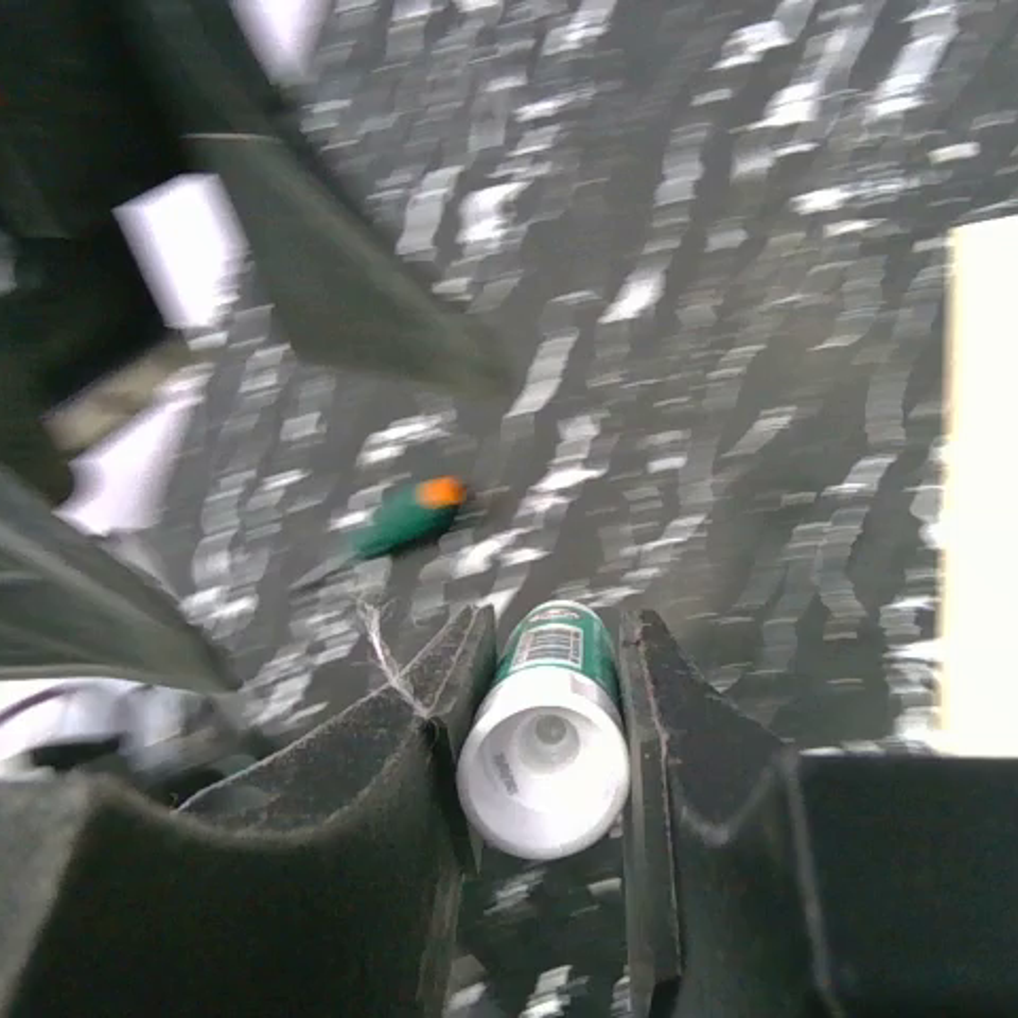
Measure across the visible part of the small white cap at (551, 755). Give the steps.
Real span ≈ 2.1 cm
Edges: (513, 852), (582, 679)
Apparent span = sqrt((582 - 513)^2 + (852 - 679)^2) = 186 px
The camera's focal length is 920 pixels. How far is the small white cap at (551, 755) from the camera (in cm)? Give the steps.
Depth = focal length * real span / apparent span = 920 * 2.1 / 186 = 10.4 cm
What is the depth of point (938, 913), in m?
0.031
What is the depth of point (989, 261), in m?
0.343
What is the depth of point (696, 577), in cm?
41.3
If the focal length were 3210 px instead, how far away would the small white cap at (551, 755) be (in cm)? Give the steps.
Depth = focal length * real span / apparent span = 3210 * 2.1 / 186 = 36.2 cm
